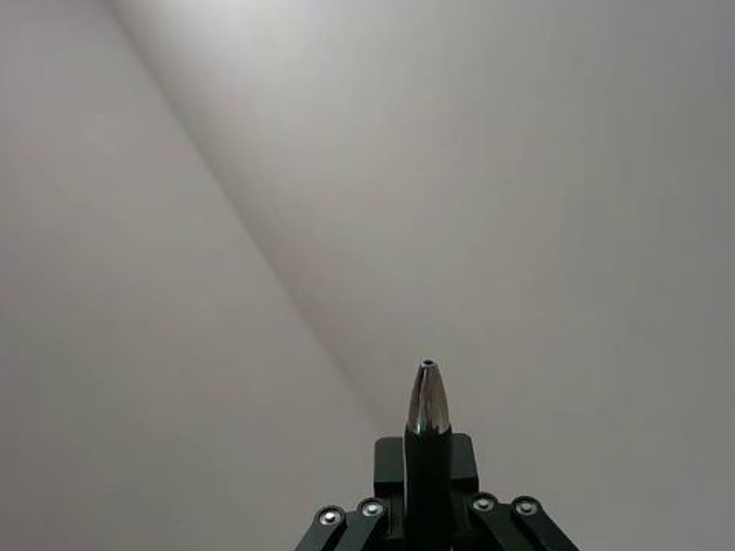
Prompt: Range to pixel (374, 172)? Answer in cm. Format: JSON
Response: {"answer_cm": 53.5}

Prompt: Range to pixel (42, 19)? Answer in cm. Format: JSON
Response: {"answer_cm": 90.5}

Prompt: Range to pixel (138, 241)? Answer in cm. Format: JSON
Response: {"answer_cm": 85.9}

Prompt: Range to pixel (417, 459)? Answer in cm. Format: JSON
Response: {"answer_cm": 14.7}

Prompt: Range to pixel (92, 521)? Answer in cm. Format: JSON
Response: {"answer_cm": 73.5}

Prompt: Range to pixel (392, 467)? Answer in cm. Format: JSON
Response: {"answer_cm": 15.4}

